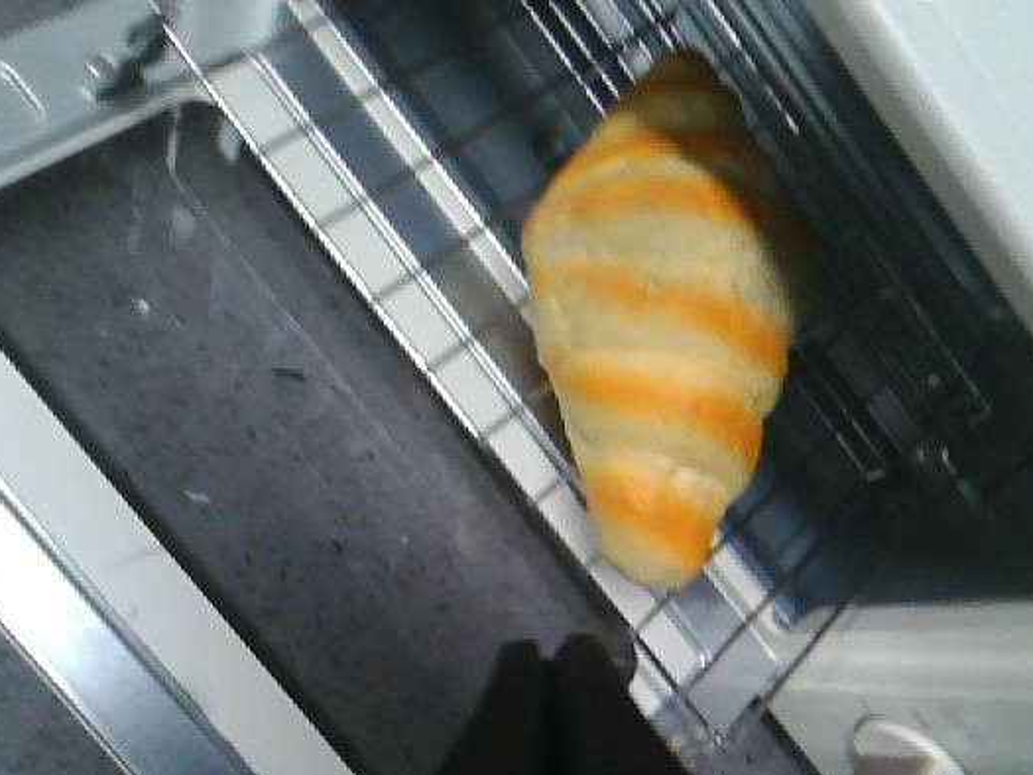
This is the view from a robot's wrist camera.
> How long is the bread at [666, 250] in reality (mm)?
108 mm
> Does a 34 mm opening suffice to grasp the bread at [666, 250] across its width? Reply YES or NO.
NO
